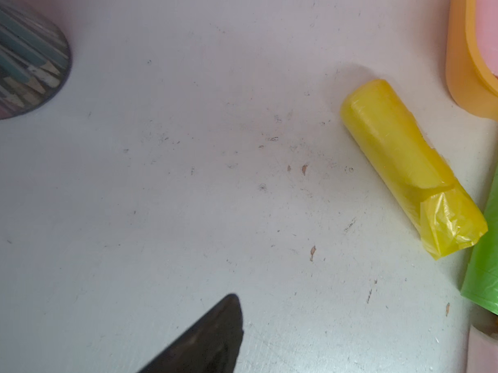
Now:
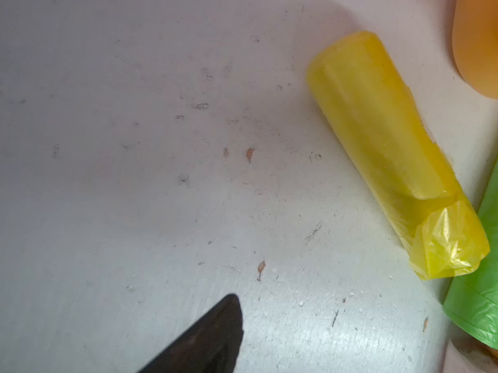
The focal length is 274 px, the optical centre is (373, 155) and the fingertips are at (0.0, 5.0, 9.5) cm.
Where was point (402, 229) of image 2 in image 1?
[414, 215]
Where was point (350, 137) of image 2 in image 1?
[371, 149]
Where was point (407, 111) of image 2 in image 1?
[409, 127]
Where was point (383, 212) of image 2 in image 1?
[402, 208]
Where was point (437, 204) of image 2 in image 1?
[436, 191]
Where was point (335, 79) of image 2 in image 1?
[358, 110]
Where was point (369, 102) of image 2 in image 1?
[381, 123]
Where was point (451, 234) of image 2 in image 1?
[451, 215]
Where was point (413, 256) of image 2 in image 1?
[424, 235]
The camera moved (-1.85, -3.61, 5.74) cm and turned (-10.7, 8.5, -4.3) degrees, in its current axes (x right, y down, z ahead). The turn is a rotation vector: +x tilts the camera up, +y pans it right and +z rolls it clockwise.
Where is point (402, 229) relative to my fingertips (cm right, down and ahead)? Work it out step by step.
Match in image 1: (414, 215)
Lens distortion: small
With the camera's turn undone = (414, 215) rotated by (10.7, -8.5, 4.3) degrees = (370, 164)
Shift in y = 164 − 229 = -65 px
Pixels from centre = 164 − 155 = 9 px
Depth = (focal length × move down − pixels from centre × move ahead) ÷ shift = (274 × (-3.61) − 9 × 5.74) ÷ (-65) = (-989.14 − 51.66) ÷ (-65) = -1040.8 ÷ (-65) = 16.0 cm
Right of the camera ≈ 1.7 cm
Down from the camera ≈ 4.0 cm
From the fingertips = (right, down, depth) − fingertips = (1.7, 4.0, 16.0) − (0.0, 5.0, 9.5) = (1.7, -1.0, 6.5) cm
Between the fingers? no
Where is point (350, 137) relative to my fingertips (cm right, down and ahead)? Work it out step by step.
Match in image 1: (371, 149)
Lens distortion: small
With the camera's turn undone = (371, 149) rotated by (10.7, -8.5, 4.3) degrees = (332, 95)
Shift in y = 95 − 137 = -42 px
Pixels from centre = 95 − 155 = -60 px
Depth = (focal length × move down − pixels from centre × move ahead) ÷ shift = (274 × (-3.61) − (-60) × 5.74) ÷ (-42) = (-989.14 − (-344.4)) ÷ (-42) = -644.74 ÷ (-42) = 15.4 cm
Right of the camera = (x − centre x) × depth ÷ focal length = (350 − 373) × 15.4 ÷ 274 = -1.3 cm
Down from the camera = (y − centre y) × depth ÷ focal length = (137 − 155) × 15.4 ÷ 274 = -1.0 cm
From the fingertips = (right, down, depth) − fingertips = (-1.3, -1.0, 15.4) − (0.0, 5.0, 9.5) = (-1.3, -6.0, 5.9) cm
Between the fingers? no
